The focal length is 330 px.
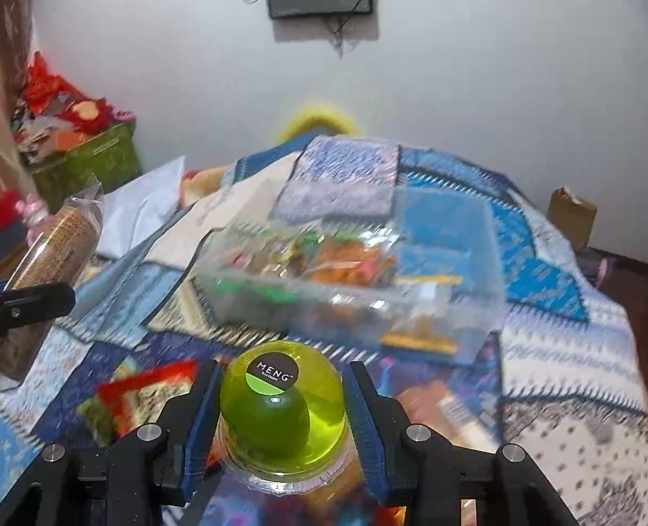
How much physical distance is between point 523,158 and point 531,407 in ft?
4.379

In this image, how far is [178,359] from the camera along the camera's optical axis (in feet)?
0.901

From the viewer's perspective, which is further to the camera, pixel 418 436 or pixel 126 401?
pixel 126 401

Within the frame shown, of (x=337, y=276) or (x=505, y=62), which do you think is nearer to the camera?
(x=337, y=276)

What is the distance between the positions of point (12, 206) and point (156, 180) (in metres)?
0.546

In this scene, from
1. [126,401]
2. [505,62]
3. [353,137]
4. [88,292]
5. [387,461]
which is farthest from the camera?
[505,62]

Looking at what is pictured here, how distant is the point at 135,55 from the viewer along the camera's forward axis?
1189mm

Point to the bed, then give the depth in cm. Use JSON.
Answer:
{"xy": [557, 311], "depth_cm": 30.3}

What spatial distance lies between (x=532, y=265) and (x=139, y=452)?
42.4 centimetres

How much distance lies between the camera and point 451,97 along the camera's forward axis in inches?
44.64

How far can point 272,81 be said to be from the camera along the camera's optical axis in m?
1.233

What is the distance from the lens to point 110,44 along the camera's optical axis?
114.6 cm

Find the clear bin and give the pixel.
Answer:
[477, 279]

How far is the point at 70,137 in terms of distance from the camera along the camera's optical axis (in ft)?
3.510

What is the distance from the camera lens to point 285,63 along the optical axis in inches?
46.36

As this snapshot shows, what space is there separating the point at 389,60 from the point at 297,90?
15.81 inches

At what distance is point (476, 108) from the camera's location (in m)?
1.131

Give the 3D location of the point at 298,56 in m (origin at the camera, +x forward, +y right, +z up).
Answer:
(1.154, -0.076, 0.842)

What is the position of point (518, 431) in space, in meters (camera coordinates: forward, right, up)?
(0.202, 0.158, -0.125)
